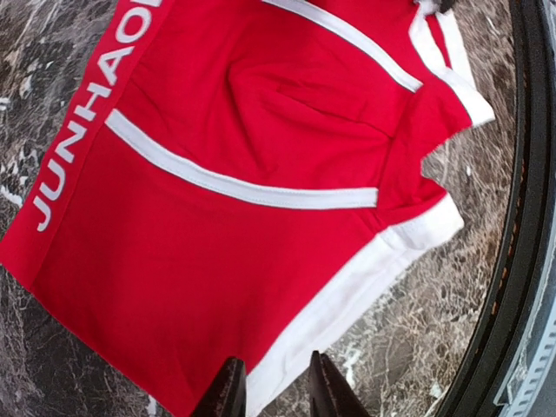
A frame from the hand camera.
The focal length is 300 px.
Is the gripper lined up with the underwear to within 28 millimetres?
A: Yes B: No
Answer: B
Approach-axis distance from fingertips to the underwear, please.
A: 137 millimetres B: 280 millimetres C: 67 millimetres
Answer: C
